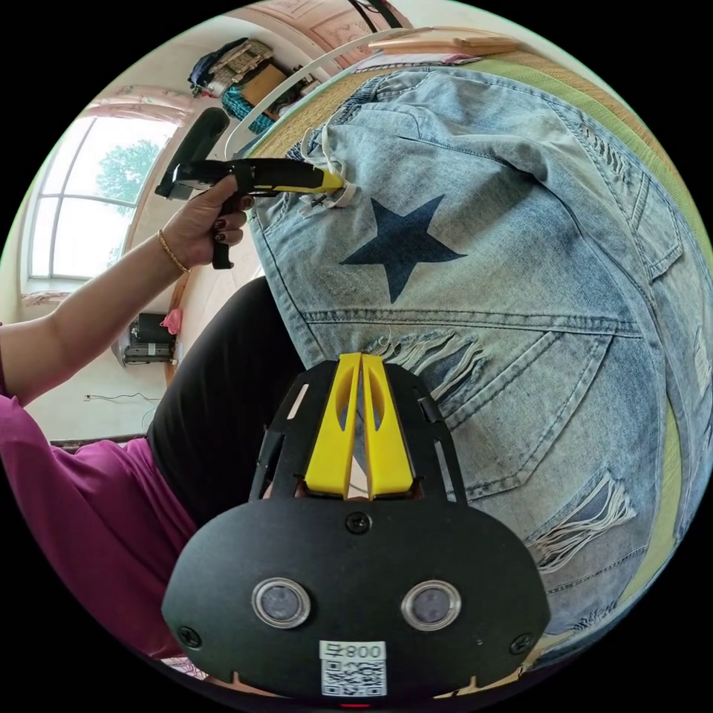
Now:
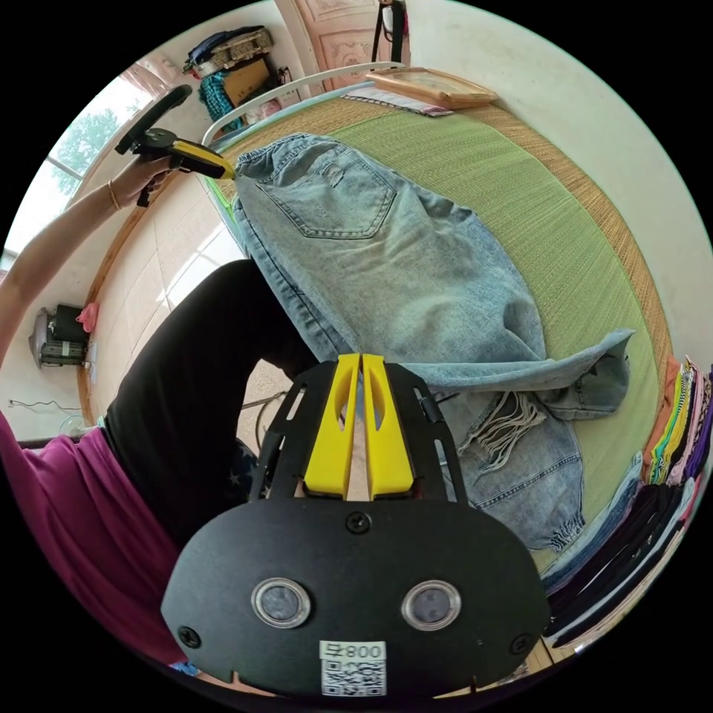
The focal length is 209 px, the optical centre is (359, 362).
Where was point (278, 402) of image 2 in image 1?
hidden
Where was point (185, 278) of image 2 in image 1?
hidden
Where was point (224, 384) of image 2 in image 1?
[247, 417]
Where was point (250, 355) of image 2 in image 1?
[278, 383]
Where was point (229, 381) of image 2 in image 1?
[253, 414]
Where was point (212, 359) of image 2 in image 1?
[231, 393]
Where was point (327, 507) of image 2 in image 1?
on the gripper
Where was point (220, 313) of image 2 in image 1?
[237, 343]
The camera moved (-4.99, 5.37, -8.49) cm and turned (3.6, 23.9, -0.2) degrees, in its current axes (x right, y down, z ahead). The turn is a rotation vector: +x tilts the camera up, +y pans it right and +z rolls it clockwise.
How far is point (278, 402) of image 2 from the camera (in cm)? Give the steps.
Same point in image 1: hidden, so can't triangulate
Estimated depth ≈ 88.0 cm
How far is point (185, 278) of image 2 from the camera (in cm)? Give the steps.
Same point in image 1: hidden, so can't triangulate
Estimated depth ≈ 98.1 cm
